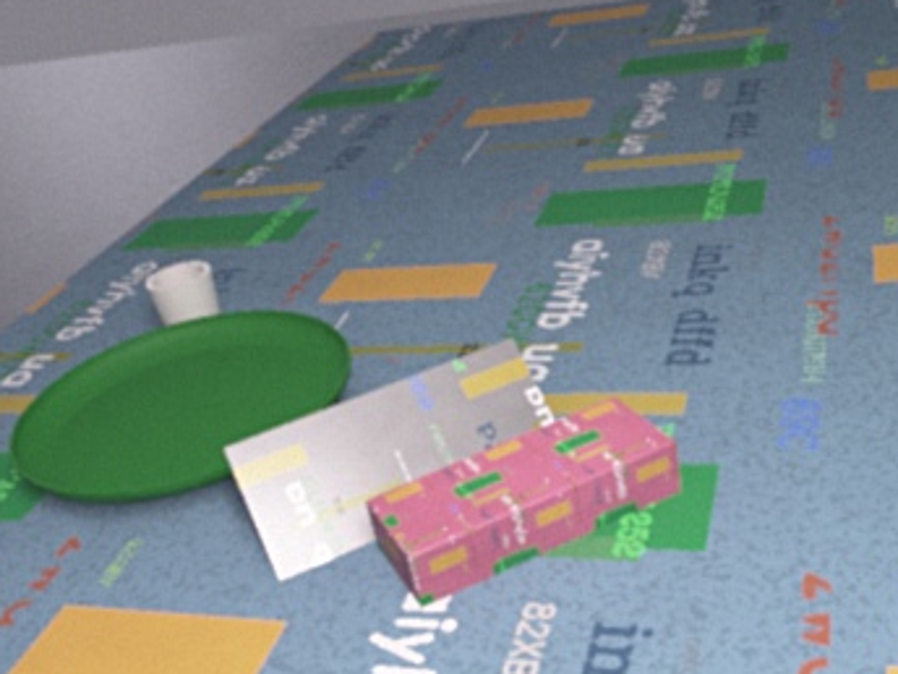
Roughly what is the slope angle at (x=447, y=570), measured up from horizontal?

Roughly 90 degrees.

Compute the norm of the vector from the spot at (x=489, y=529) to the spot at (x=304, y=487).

Roughly 105 mm.

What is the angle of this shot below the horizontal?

Roughly 27 degrees.

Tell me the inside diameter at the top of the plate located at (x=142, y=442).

Roughly 204 mm.

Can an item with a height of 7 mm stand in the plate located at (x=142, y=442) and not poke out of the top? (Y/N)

Y.

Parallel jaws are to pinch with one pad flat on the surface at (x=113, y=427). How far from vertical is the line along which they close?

Roughly 0 degrees.

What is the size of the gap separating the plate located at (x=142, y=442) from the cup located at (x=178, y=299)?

Roughly 8 mm.

